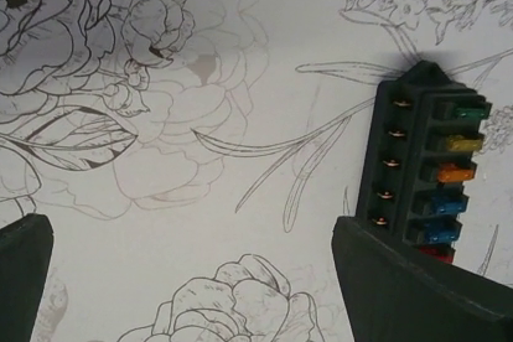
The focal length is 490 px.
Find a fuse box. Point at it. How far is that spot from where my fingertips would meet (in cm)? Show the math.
Where the fingertips would meet: at (176, 225), depth ≈ 15.0 cm
Fuse box: at (428, 115), depth ≈ 22.4 cm
Forward = object depth - fingertip depth = 22.4 - 15.0 = 7.4 cm
Right of the fingertips ≈ 11.4 cm
Down from the fingertips ≈ -4.2 cm
Distance = √(forward² + right² + down²) = √(7.4² + 11.4² + (-4.2)²) = 14.2 cm
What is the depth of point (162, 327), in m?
0.243
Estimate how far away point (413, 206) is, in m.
0.239
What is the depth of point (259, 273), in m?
0.254
